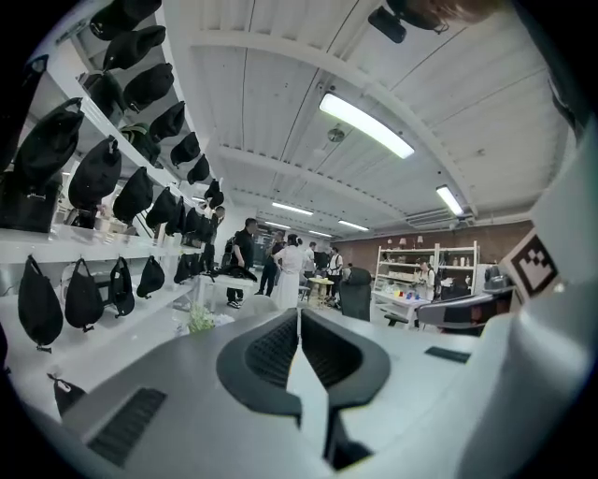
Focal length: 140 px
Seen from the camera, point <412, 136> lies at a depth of 4 feet.
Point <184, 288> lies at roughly 4 feet from the camera.
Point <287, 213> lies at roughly 16 feet from the camera.
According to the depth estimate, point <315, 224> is 17 feet from the camera.
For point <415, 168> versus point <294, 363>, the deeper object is point <415, 168>.
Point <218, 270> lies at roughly 5 feet from the camera.
